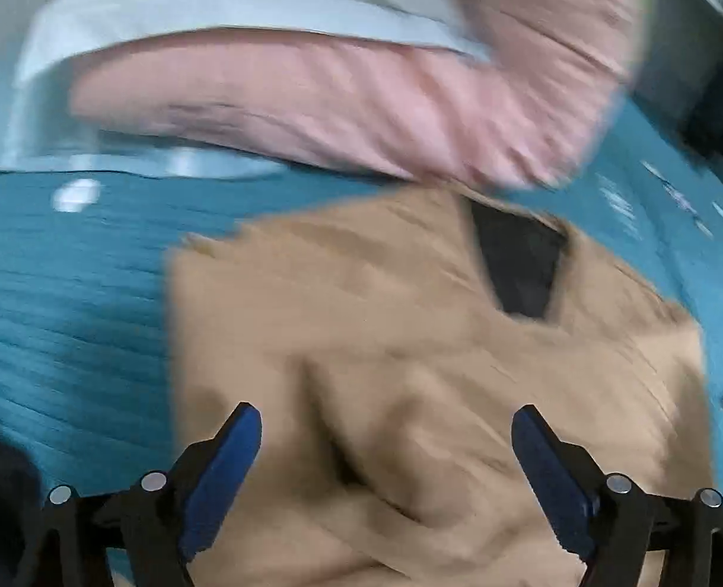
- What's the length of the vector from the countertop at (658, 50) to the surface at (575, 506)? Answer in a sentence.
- I don't see the countertop anywhere in the frame.
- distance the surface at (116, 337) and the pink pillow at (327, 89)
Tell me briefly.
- Straight line: 212 mm.
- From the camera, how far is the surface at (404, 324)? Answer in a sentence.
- The camera is 207 mm from the surface at (404, 324).
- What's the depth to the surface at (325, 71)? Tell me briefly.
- Depth: 210 mm.
